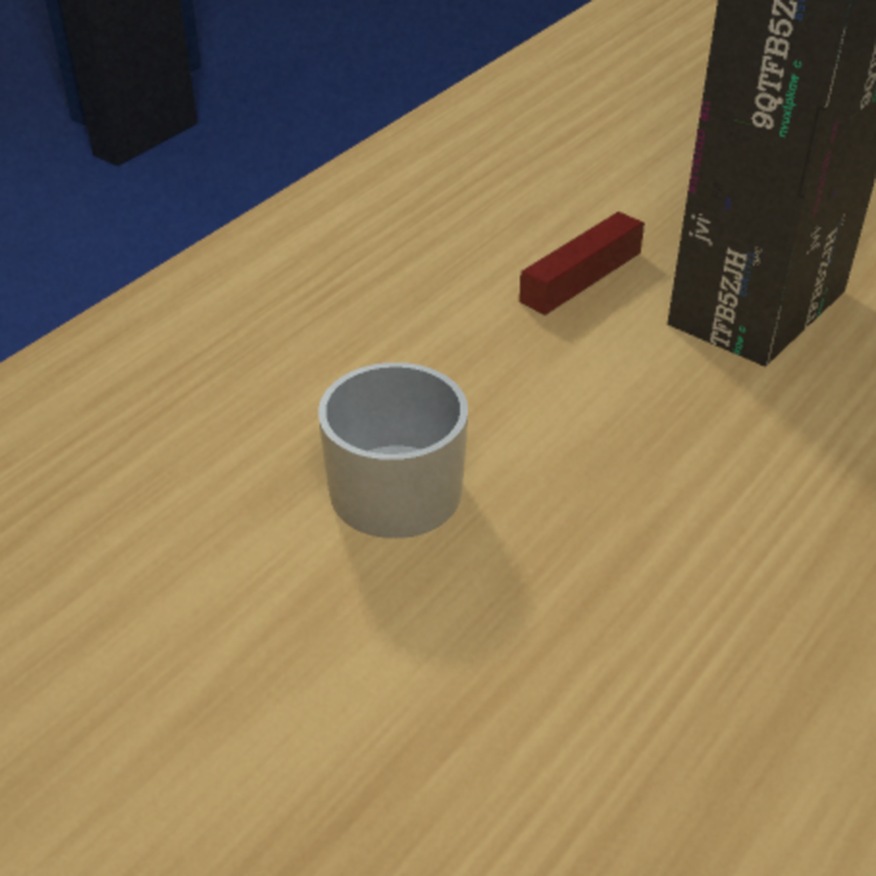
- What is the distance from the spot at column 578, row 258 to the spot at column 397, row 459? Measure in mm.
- 204mm.
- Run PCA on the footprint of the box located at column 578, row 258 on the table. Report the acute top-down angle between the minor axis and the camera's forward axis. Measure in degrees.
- 46°.
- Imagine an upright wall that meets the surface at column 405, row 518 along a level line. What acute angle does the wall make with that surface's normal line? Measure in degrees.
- 87°.
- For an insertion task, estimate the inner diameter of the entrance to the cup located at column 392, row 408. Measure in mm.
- 56mm.
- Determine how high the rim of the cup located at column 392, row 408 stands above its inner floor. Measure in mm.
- 44mm.
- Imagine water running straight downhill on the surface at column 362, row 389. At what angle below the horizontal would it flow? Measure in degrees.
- 89°.
